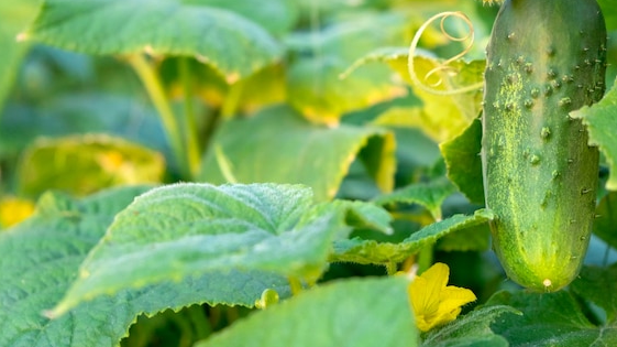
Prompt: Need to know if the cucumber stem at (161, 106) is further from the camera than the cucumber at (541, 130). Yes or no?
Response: yes

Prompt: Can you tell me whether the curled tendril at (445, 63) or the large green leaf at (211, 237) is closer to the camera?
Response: large green leaf

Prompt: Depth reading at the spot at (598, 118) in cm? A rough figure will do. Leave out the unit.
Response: 48

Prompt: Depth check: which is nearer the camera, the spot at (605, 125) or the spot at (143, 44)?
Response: spot at (605, 125)

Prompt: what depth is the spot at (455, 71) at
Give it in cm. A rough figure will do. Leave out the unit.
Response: 60

